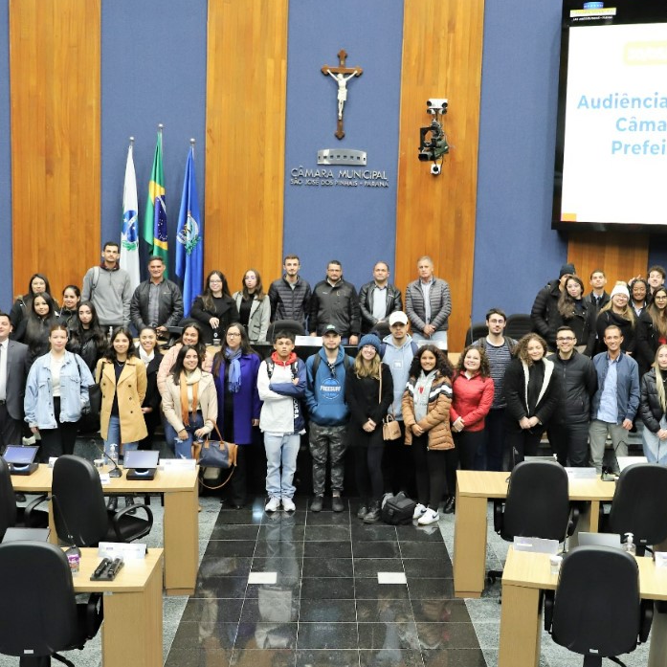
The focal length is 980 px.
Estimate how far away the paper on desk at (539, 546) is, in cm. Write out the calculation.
Opposite edges: (512, 542), (561, 548)
True span: about 29.4 cm
Span in the image = sqrt((561 - 512)^2 + (548 - 542)^2) = 49 px
Depth = focal length * true span / span in the image = 980 * 29.4 / 49 = 588.0 cm
